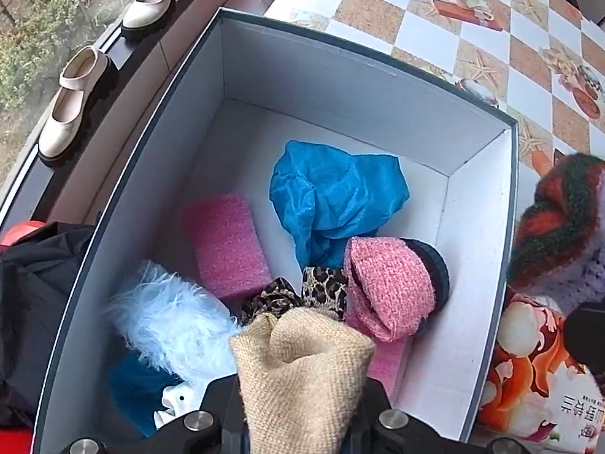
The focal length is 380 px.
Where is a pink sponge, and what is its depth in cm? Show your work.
Location: (226, 240)
Edge pixels: (194, 258), (257, 237)
Span in pixels = √((257 - 194)² + (258 - 237)²) = 66 px
True span ≈ 4.3 cm
Depth = focal length × true span / span in pixels = 380 × 4.3 / 66 = 24.8 cm
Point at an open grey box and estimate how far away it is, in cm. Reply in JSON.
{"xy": [205, 44], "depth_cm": 19.5}
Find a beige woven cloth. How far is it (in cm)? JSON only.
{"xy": [300, 406], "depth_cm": 7.9}
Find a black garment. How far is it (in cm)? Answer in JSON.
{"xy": [15, 320], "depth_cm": 37.4}
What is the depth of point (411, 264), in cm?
22.1
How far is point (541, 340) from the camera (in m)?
0.21
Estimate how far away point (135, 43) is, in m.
0.70
